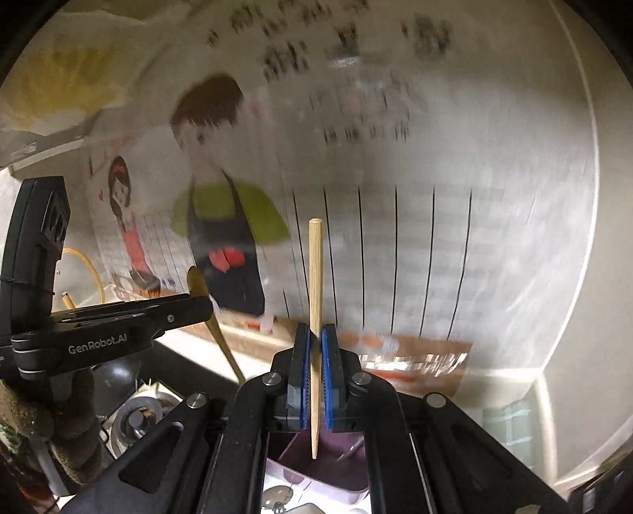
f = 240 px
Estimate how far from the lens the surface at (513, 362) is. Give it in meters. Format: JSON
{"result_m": 0.250}
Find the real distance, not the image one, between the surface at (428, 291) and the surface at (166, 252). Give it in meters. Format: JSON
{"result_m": 0.506}
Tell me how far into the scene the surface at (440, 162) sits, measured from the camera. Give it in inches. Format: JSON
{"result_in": 8.0}
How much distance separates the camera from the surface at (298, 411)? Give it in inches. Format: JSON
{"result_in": 2.6}
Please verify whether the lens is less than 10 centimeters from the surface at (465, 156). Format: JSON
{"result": false}
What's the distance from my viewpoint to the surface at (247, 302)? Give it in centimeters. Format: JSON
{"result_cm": 40.9}
